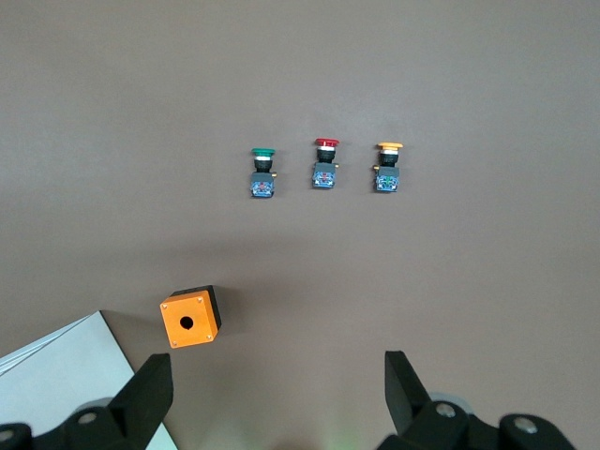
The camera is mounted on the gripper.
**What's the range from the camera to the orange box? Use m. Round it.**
0.58

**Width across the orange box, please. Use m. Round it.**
0.09

